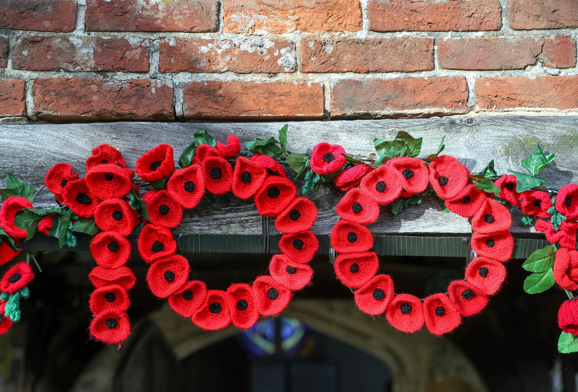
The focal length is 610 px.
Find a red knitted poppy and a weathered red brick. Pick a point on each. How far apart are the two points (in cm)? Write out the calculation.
Red knitted poppy: at (242, 305), depth ≈ 93.9 cm
Weathered red brick: at (253, 100), depth ≈ 96.9 cm
Offset across the image ≈ 32.2 cm
Depth offset = 96.9 − 93.9 = 3.0 cm
Distance = √(offset across the image² + depth offset²) = √(32.2² + 3.0²) = 32.3 cm
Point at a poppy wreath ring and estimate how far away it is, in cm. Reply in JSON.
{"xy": [459, 204], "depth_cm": 92.6}
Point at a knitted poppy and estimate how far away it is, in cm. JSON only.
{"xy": [112, 277], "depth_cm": 91.0}
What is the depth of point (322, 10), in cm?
99.0
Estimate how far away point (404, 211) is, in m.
0.959
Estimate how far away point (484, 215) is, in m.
0.929
